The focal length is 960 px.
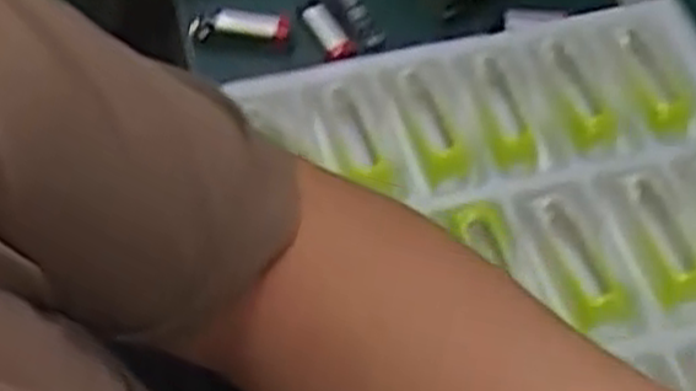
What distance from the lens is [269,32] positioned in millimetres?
662

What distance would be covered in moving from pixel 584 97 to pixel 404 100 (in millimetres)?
120

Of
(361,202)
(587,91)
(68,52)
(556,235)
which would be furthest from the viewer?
(587,91)

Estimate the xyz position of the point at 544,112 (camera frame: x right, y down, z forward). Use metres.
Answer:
(0.127, -0.054, 0.618)

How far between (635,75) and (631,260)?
13.7 centimetres

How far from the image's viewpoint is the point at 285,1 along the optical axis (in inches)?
27.07

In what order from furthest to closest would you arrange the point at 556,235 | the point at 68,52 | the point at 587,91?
the point at 587,91
the point at 556,235
the point at 68,52

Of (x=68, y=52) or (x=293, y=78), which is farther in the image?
(x=293, y=78)

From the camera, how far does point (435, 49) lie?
630mm

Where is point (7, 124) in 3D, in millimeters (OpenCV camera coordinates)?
(-87, -18, 243)

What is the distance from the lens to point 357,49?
26.00 inches

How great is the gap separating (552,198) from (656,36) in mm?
153

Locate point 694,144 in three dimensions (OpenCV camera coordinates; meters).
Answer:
(0.207, -0.031, 0.572)

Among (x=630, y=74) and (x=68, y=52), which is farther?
(x=630, y=74)

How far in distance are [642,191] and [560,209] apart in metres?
0.049

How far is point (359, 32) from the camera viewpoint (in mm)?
664

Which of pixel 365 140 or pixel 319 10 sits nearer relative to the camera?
pixel 365 140

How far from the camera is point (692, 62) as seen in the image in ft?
2.145

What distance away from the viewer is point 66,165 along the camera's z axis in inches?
10.42

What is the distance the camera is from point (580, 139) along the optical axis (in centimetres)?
60.7

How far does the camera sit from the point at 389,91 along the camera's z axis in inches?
24.22

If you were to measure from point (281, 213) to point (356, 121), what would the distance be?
10.84 inches

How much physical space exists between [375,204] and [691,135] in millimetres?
300
